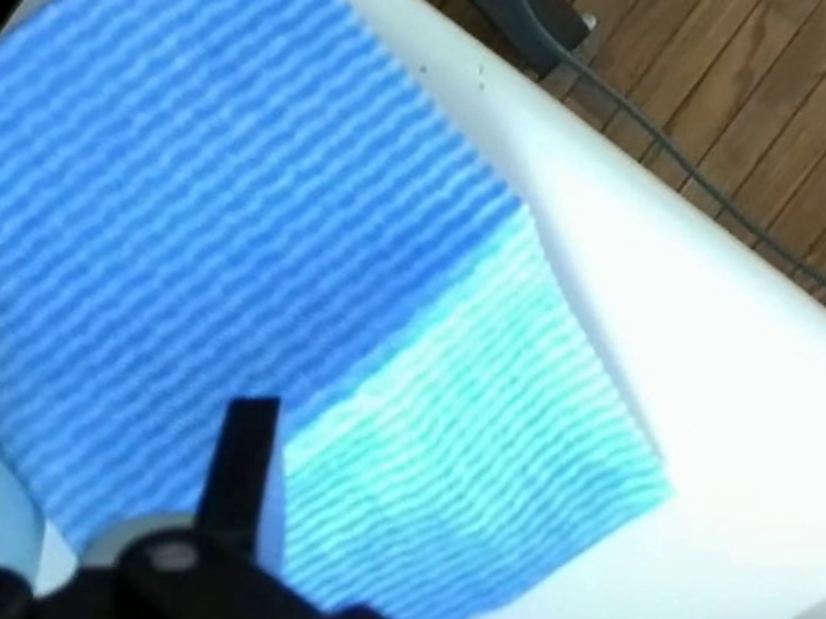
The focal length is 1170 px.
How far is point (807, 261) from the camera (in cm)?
134.9
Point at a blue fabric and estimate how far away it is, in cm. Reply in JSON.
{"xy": [178, 221], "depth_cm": 33.8}
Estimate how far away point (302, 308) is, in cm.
33.7
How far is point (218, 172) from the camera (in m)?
0.337
